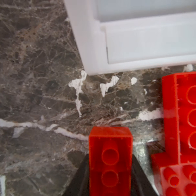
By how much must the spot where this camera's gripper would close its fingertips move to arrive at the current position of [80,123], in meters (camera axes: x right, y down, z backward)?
(-0.026, -0.028, -0.013)

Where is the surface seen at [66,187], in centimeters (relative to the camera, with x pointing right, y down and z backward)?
(-3.0, 8.2, -11.2)

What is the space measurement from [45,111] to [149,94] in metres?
0.098

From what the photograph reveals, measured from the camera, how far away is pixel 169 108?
8.3cm

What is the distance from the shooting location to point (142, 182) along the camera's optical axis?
0.203 feet

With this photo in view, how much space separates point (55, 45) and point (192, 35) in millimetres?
104

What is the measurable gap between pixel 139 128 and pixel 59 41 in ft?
0.346

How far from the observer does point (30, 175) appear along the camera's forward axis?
0.115 meters

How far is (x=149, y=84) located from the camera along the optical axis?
0.321 feet

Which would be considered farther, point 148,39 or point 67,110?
point 67,110

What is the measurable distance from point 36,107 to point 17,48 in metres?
0.053

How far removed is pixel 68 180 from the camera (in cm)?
11.1

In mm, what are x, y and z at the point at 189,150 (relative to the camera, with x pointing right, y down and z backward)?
(73, 40, -81)

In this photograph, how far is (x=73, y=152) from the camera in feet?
0.357

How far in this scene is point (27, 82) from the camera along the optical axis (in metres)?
0.110

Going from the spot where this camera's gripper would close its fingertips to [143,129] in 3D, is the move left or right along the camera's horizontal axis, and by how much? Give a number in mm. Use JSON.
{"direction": "right", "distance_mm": 34}

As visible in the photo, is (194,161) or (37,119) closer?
(194,161)

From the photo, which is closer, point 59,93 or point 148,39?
point 148,39

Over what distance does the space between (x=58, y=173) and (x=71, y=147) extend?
0.028 meters

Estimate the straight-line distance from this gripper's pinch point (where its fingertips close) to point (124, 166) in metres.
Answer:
0.016

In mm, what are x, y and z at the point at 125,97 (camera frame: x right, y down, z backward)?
(26, -1, -101)

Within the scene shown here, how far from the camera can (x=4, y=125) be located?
0.114m

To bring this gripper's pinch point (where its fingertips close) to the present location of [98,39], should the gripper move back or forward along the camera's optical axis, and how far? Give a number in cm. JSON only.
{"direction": "back", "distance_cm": 3.4}

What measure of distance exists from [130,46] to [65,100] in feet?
0.237

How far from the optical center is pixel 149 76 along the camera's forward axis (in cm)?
9.7
